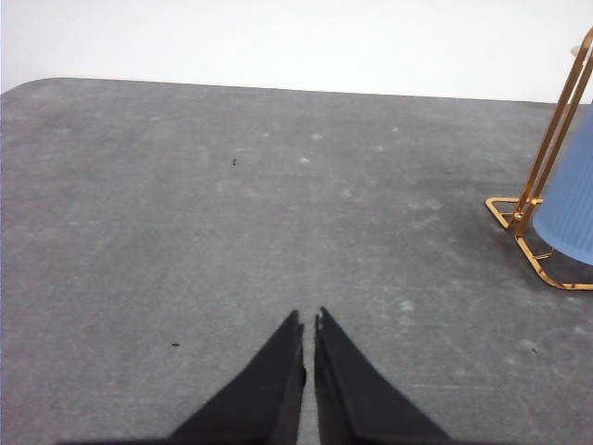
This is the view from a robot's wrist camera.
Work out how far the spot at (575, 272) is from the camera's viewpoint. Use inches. 13.0 inches or so.
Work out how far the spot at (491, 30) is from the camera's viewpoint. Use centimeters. Approximately 65.9 centimeters.
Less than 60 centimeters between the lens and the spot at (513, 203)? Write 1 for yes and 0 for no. 1
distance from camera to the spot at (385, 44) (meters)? Depth: 0.670 meters.
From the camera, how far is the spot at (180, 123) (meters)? Depth: 0.547 meters.
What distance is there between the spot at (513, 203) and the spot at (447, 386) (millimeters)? 245 millimeters
